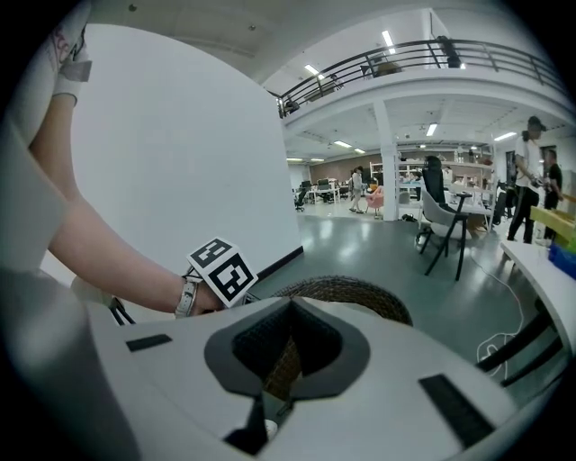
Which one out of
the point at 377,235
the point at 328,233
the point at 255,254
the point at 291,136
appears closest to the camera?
the point at 255,254

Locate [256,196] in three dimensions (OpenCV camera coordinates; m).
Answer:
(-0.335, -0.319, 1.257)

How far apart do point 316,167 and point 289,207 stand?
6.732 m

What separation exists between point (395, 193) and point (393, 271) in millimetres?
1816

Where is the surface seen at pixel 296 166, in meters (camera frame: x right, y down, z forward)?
(0.292, -3.419, 6.859)

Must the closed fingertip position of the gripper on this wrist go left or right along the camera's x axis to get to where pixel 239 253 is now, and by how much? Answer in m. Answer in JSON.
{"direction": "left", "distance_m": 0.063}

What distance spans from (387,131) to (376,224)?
1801 millimetres

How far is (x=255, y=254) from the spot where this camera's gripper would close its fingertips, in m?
1.285

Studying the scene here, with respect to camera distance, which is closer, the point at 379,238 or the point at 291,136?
the point at 379,238

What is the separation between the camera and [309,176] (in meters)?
7.613

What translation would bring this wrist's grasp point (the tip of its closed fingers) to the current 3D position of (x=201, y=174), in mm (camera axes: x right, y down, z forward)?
(-653, -464, 745)

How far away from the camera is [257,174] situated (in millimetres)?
1238

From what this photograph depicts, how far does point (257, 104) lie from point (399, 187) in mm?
2705

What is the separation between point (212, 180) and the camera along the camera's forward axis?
92.8 cm

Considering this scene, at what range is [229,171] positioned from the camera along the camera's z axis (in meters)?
1.018

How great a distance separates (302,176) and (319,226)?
5133 mm

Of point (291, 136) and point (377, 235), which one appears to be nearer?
point (377, 235)

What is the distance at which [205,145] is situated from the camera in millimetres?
831

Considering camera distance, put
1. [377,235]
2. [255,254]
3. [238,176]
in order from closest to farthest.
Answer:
1. [238,176]
2. [255,254]
3. [377,235]

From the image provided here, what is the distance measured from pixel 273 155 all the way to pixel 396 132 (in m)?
4.793

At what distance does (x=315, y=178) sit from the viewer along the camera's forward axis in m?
7.444

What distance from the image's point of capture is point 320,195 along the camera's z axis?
23.299 ft

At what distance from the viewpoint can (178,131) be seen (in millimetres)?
659

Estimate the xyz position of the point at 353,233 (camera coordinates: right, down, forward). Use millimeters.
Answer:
(1086, 62, 2254)

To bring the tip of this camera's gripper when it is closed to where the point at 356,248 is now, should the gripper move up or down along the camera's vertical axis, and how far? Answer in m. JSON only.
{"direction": "down", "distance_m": 0.196}

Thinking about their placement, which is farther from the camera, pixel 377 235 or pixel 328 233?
pixel 328 233

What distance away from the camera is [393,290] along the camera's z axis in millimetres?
954
